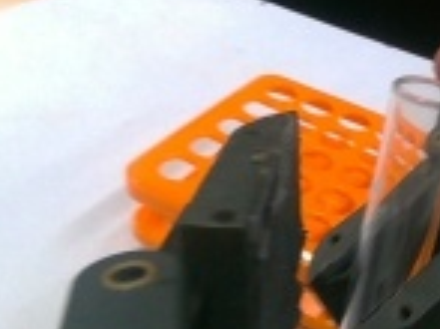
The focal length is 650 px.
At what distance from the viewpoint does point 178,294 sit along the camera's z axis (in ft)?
0.24

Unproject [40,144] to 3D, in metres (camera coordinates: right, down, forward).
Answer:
(-0.097, -0.011, 0.393)

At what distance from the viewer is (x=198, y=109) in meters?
0.43

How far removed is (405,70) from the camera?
0.49 m

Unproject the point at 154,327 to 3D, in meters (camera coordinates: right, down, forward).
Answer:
(-0.006, 0.016, 0.067)

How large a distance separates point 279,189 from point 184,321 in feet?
0.08

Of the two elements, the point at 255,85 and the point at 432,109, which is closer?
the point at 432,109

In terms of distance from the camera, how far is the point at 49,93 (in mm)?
438

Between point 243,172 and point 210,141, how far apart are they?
0.806 ft

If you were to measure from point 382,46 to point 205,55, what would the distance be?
14.5cm

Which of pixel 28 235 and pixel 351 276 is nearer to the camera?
pixel 351 276

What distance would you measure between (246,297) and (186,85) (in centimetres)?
38.4

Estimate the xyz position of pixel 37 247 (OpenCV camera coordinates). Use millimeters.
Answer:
(-82, 38, 328)

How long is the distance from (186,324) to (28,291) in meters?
0.25

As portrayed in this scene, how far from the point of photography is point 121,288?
74 mm

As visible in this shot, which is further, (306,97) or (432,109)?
(306,97)

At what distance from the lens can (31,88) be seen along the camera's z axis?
1.448ft

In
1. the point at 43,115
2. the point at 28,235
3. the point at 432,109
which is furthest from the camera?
the point at 43,115

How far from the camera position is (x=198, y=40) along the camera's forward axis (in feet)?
1.68

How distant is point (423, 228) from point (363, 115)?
0.23m

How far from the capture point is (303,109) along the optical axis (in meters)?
0.35

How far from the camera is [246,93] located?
1.163 ft

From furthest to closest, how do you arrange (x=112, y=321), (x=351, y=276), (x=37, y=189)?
1. (x=37, y=189)
2. (x=351, y=276)
3. (x=112, y=321)
